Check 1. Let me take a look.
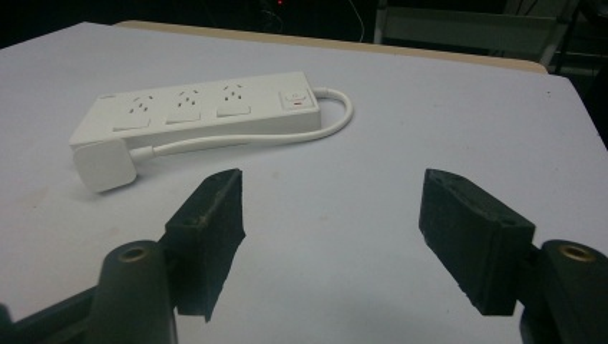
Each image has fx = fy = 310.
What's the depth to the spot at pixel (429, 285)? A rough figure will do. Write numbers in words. One hundred seventy-four millimetres.
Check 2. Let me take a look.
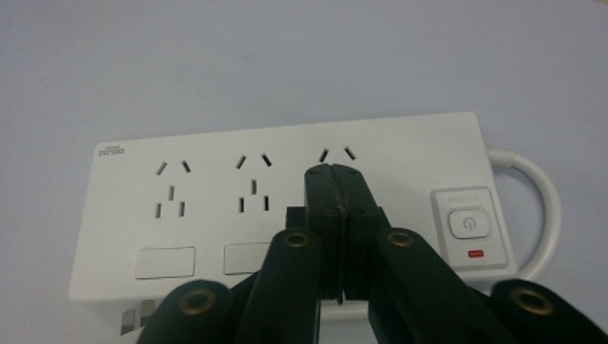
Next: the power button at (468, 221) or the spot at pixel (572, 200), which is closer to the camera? The power button at (468, 221).
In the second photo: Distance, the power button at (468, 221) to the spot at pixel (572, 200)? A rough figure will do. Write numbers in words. Seventy-five millimetres.
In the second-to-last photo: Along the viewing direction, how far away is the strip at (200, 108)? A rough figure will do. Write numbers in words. Two hundred eighty-seven millimetres.
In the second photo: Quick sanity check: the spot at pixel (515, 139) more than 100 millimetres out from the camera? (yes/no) Yes.
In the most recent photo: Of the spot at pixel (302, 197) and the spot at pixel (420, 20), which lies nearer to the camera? The spot at pixel (302, 197).
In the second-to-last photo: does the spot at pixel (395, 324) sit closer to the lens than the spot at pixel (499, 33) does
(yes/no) Yes.
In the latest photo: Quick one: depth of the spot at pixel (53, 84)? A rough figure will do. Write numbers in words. Two hundred twenty-six millimetres.
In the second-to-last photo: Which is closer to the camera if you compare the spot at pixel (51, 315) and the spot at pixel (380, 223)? The spot at pixel (51, 315).
